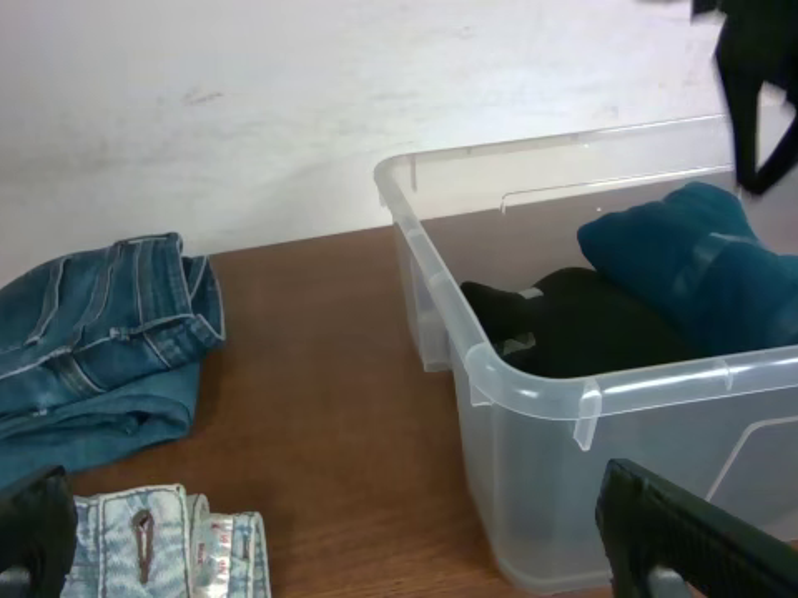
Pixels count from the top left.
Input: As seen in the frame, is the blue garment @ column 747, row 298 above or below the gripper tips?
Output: Above
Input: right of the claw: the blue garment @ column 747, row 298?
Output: Yes
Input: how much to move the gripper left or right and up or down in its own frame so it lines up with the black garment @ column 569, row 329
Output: 5.2 inches to the right; 3.2 inches down
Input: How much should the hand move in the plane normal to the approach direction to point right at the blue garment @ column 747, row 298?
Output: 9.2 inches to the right; 2.4 inches down
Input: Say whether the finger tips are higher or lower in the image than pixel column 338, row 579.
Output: Higher
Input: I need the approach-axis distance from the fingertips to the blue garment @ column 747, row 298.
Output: About 8.1 inches
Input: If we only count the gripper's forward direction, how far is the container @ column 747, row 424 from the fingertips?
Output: About 3.1 inches
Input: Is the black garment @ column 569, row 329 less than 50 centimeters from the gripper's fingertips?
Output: Yes
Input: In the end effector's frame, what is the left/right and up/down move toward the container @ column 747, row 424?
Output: 5.7 inches to the right; 2.0 inches down
